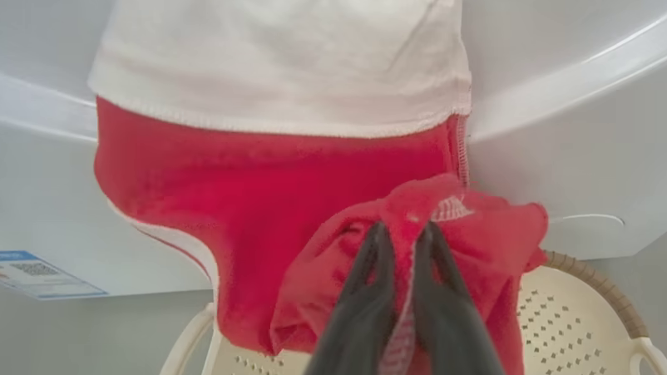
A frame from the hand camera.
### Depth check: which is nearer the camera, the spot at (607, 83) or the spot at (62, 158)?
The spot at (607, 83) is closer.

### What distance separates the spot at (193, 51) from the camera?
Roughly 0.150 m.

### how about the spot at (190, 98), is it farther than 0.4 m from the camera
no

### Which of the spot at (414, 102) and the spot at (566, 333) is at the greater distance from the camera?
The spot at (566, 333) is the more distant one.

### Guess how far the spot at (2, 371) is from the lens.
About 0.412 m.

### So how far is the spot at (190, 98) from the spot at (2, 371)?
Around 0.405 m, point to point.

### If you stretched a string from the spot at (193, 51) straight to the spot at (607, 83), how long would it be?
It's about 0.179 m.

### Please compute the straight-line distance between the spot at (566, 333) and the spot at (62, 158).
They're about 0.331 m apart.

